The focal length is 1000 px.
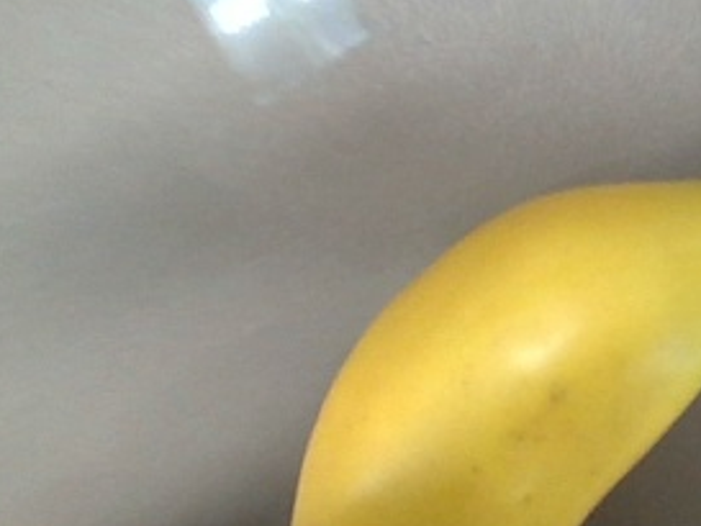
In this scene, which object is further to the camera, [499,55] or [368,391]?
[499,55]

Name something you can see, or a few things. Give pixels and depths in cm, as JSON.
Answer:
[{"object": "banana", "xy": [517, 424], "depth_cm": 12.0}]

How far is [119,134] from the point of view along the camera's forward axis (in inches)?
6.99

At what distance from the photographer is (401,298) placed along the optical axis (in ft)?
0.452

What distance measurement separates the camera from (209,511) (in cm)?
19.1

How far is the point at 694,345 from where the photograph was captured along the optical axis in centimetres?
12.0

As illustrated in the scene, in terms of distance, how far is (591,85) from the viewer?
169 millimetres

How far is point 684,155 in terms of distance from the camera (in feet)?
0.558

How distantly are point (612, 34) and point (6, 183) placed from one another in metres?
0.108

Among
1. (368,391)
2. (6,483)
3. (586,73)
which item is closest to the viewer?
(368,391)

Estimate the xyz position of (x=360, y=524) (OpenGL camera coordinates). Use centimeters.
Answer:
(0.2, -3.3, -12.5)

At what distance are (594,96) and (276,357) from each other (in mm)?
74

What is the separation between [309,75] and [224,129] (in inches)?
0.69

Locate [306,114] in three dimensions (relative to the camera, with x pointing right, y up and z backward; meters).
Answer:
(-0.007, 0.026, -0.174)

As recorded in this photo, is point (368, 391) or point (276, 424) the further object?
point (276, 424)

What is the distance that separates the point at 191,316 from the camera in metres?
0.184

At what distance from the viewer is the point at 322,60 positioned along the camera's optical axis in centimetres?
17.2

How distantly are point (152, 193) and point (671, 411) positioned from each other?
0.098 metres
